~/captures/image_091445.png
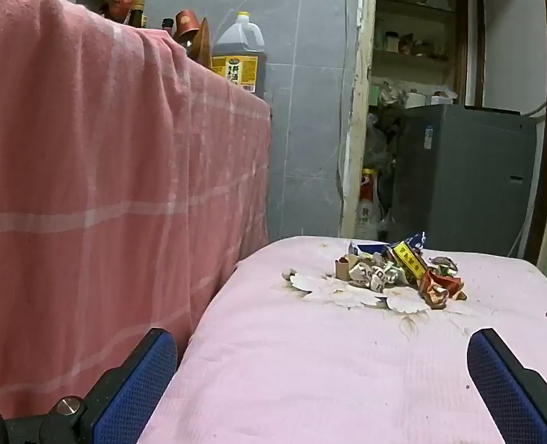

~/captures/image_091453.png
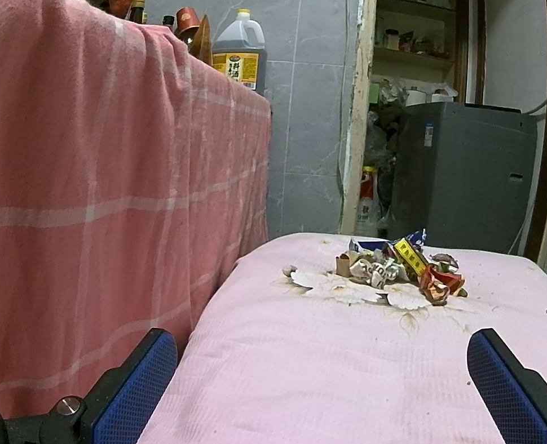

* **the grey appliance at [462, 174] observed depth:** 117.0 cm
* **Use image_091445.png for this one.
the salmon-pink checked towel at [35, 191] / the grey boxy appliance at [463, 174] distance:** 134.1 cm
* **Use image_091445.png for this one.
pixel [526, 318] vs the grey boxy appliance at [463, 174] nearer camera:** Pixel [526, 318]
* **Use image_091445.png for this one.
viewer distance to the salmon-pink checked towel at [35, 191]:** 13.4 cm
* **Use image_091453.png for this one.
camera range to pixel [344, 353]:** 25.9 cm
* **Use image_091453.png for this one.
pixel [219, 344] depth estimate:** 27.9 cm
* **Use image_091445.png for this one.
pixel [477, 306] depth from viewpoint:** 31.9 cm
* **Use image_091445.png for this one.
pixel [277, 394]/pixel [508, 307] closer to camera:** Pixel [277, 394]
